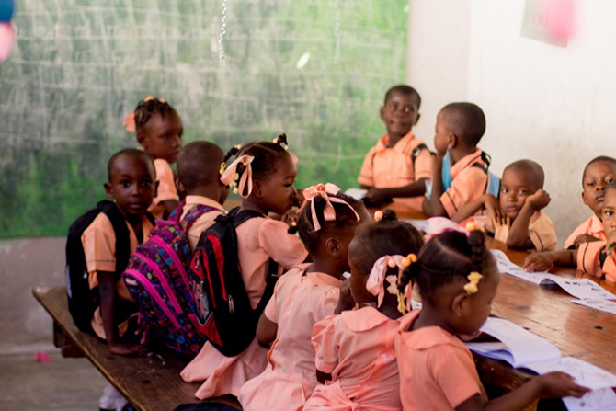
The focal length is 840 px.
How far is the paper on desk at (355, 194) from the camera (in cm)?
464.6
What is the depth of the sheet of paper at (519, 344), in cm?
212.1
